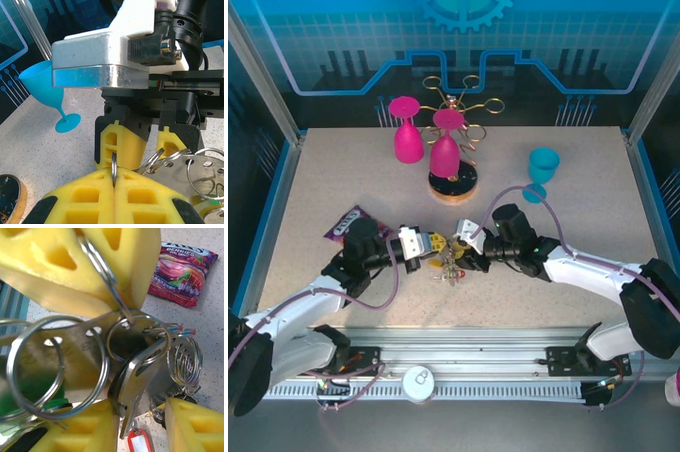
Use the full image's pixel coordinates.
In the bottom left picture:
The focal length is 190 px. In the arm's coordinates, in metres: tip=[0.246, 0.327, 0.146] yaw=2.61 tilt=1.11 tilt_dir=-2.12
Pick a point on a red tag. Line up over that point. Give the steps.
Red tag: at (136, 443)
Going straight down, the gripper lands at: (138, 446)
Gap right in the picture ≈ -0.002 m
Gap up in the picture ≈ 0.002 m
Picture right, in the arm's axes = (cos(yaw), sin(yaw)) = (cos(2.61), sin(2.61)) = (-0.862, 0.507)
Picture up, in the arm's axes = (-sin(yaw), cos(yaw)) = (-0.507, -0.862)
Move = gap right × picture right + gap up × picture up = -0.002 × (-0.862, 0.507) + 0.002 × (-0.507, -0.862) = (0.001, -0.003) m
Goal = tip + move = (0.246, 0.327) + (0.001, -0.003) = (0.247, 0.324) m
Length of the move = √(0.001² + (-0.003)²) = 0.003 m
Lined up to begin with (within 0.02 m)? 0.003 < 0.02, so yes
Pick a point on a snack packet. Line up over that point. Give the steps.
Snack packet: at (182, 273)
Going straight down, the gripper lands at: (138, 446)
Gap right in the picture ≈ 0.074 m
Gap up in the picture ≈ 0.252 m
Picture right, in the arm's axes = (cos(yaw), sin(yaw)) = (cos(2.61), sin(2.61)) = (-0.862, 0.507)
Picture up, in the arm's axes = (-sin(yaw), cos(yaw)) = (-0.507, -0.862)
Move = gap right × picture right + gap up × picture up = 0.074 × (-0.862, 0.507) + 0.252 × (-0.507, -0.862) = (-0.192, -0.180) m
Goal = tip + move = (0.246, 0.327) + (-0.192, -0.180) = (0.054, 0.147) m
Length of the move = √((-0.192)² + (-0.180)²) = 0.263 m
Lined up to begin with (within 0.02 m)? 0.263 ≥ 0.02, so no
